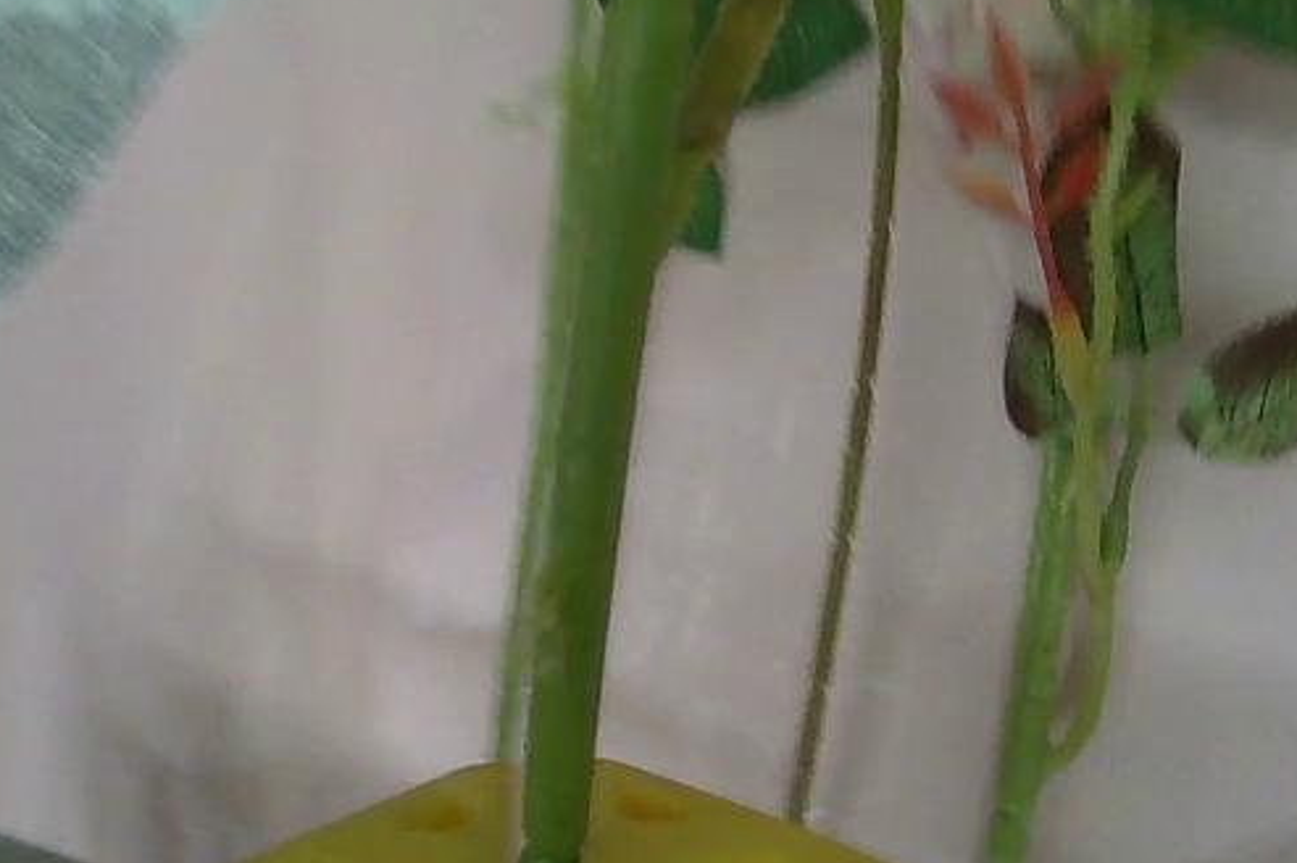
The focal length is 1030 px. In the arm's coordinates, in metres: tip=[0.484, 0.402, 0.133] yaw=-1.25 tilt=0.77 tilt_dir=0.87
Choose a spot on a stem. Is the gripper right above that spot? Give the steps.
Stem: at (811, 743)
Going straight down, the gripper lands at: (801, 711)
Offset right in the picture ≈ 0.001 m
Offset up in the picture ≈ -0.006 m
Picture right, in the arm's axes = (cos(yaw), sin(yaw)) = (cos(-1.25), sin(-1.25)) = (0.315, -0.949)
Picture up, in the arm's axes = (-sin(yaw), cos(yaw)) = (0.949, 0.315)
Move = offset right × picture right + offset up × picture up = 0.001 × (0.315, -0.949) + (-0.006) × (0.949, 0.315) = (-0.005, -0.003) m
New position = tip + move = (0.484, 0.402) + (-0.005, -0.003) = (0.479, 0.399) m
Distance to move = √((-0.005)² + (-0.003)²) = 0.006 m
Lined up (within 0.02 m)? 0.006 < 0.02, so yes
